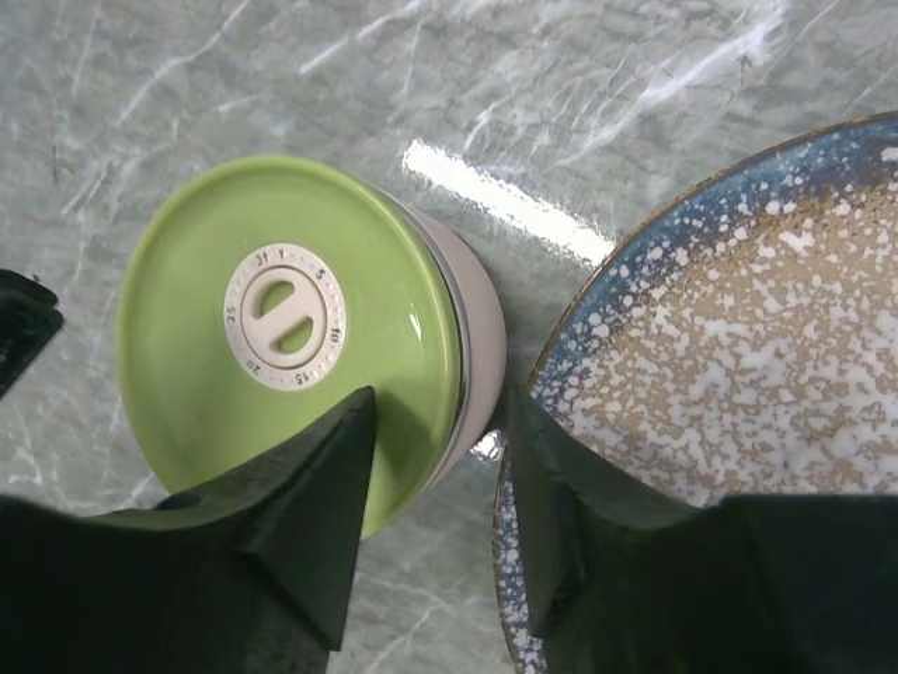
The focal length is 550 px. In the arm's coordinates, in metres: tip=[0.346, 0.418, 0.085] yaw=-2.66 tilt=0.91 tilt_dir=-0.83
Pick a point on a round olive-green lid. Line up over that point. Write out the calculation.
Round olive-green lid: at (216, 392)
Where the gripper would land: (439, 402)
Error right in the picture ≈ -0.072 m
Error up in the picture ≈ 0.000 m
Picture right, in the arm's axes = (cos(yaw), sin(yaw)) = (cos(-2.66), sin(-2.66)) = (-0.886, -0.463)
Picture up, in the arm's axes = (-sin(yaw), cos(yaw)) = (0.463, -0.886)
Move = error right × picture right + error up × picture up = -0.072 × (-0.886, -0.463) + 0.000 × (0.463, -0.886) = (0.064, 0.033) m
Goal = tip + move = (0.346, 0.418) + (0.064, 0.033) = (0.410, 0.451) m
Length of the move = √(0.064² + 0.033²) = 0.072 m
Lined up already (within 0.02 m)? 0.072 ≥ 0.02, so no
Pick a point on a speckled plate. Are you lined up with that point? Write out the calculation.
Speckled plate: at (724, 357)
Where the gripper would land: (439, 402)
Error right in the picture ≈ 0.078 m
Error up in the picture ≈ 0.010 m
Picture right, in the arm's axes = (cos(yaw), sin(yaw)) = (cos(-2.66), sin(-2.66)) = (-0.886, -0.463)
Picture up, in the arm's axes = (-sin(yaw), cos(yaw)) = (0.463, -0.886)
Move = error right × picture right + error up × picture up = 0.078 × (-0.886, -0.463) + 0.010 × (0.463, -0.886) = (-0.064, -0.045) m
Goal = tip + move = (0.346, 0.418) + (-0.064, -0.045) = (0.282, 0.373) m
Length of the move = √((-0.064)² + (-0.045)²) = 0.078 m
Lined up (within 0.02 m)? 0.078 ≥ 0.02, so no
